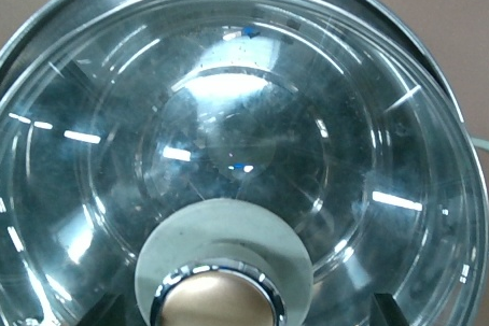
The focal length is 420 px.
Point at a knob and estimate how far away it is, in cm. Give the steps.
Location: (218, 321)
Opposite edges: (147, 323), (303, 245)
Apparent span = √((303 − 147)² + (323 − 245)²) = 174 px
Actual span ≈ 6.1 cm
Distance = focal length × actual span / apparent span = 420 × 6.1 / 174 = 14.7 cm
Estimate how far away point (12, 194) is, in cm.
19.6
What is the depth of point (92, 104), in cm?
19.7
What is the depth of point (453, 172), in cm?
19.0
